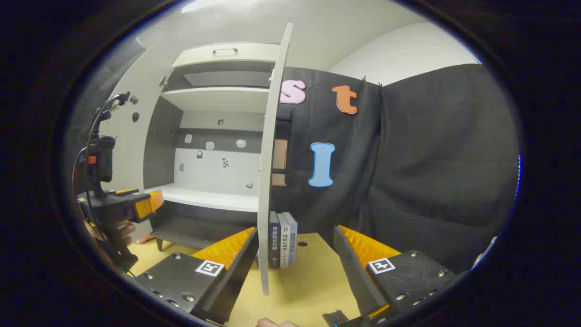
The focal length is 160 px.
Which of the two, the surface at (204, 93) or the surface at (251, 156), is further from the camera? the surface at (251, 156)
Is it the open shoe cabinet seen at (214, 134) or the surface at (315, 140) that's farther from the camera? the surface at (315, 140)
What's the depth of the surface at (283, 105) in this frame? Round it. 34 inches
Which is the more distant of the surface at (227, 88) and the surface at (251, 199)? the surface at (251, 199)
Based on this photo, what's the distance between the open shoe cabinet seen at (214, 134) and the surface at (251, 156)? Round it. 9 inches
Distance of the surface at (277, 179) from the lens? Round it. 34 inches
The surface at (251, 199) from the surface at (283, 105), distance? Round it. 26 inches
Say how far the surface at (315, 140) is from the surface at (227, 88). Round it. 23 inches
